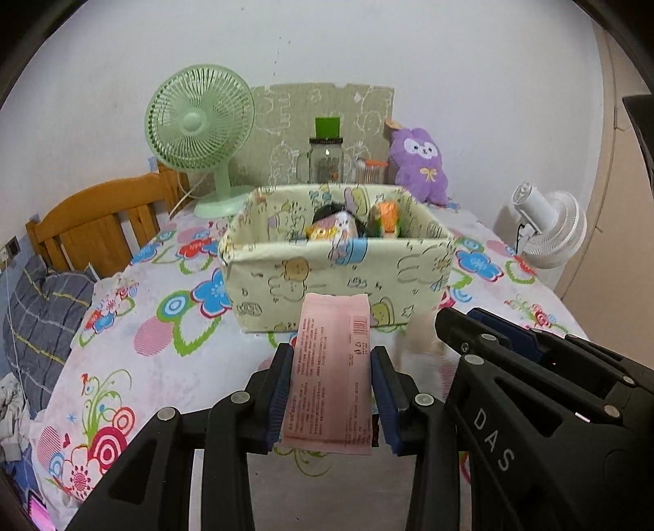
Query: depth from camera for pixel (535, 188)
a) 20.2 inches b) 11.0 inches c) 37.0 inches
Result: a
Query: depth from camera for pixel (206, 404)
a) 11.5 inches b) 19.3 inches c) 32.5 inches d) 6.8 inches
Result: d
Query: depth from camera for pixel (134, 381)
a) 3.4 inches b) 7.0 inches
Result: b
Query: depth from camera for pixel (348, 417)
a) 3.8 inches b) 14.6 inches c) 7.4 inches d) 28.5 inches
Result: a
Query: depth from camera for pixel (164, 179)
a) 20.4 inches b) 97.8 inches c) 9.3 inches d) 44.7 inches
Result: a
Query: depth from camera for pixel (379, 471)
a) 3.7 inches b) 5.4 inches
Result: b
